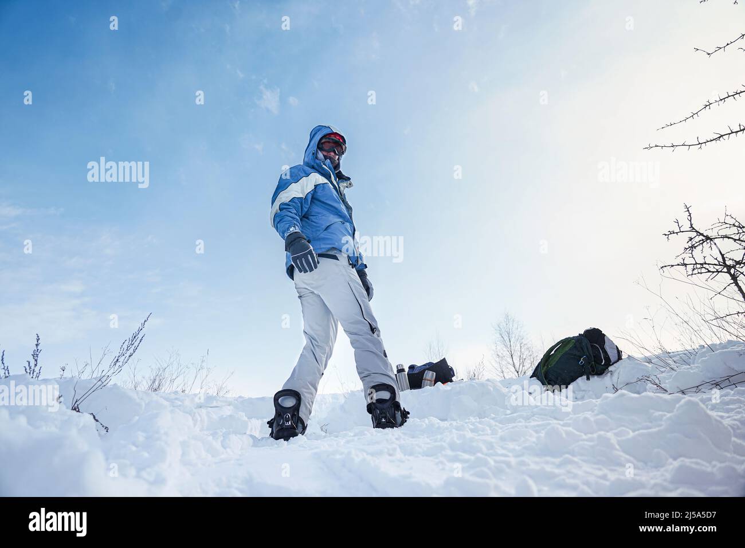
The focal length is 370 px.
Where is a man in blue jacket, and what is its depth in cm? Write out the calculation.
Location: (328, 286)
Edges: (310, 132), (373, 427)
Apparent span = √((373 − 310)² + (427 − 132)²) = 302 px
Actual span ≈ 171.7 cm
Depth = focal length × actual span / apparent span = 370 × 171.7 / 302 = 210.4 cm
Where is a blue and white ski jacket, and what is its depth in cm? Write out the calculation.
Location: (315, 204)
Edges: (310, 131), (327, 250)
Apparent span = √((327 − 310)² + (250 − 131)²) = 120 px
Actual span ≈ 72.5 cm
Depth = focal length × actual span / apparent span = 370 × 72.5 / 120 = 223.5 cm
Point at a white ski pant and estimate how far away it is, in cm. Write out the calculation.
Location: (322, 323)
Edges: (306, 423), (332, 250)
Apparent span = √((332 − 306)² + (423 − 250)²) = 175 px
Actual span ≈ 96.8 cm
Depth = focal length × actual span / apparent span = 370 × 96.8 / 175 = 204.7 cm
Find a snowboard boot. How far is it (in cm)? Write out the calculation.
Location: (286, 416)
Edges: (285, 440), (288, 389)
Apparent span = √((288 − 285)² + (440 − 389)²) = 51 px
Actual span ≈ 25.2 cm
Depth = focal length × actual span / apparent span = 370 × 25.2 / 51 = 182.8 cm
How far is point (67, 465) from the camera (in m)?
0.981
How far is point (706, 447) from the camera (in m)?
1.151
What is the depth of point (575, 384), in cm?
303.6
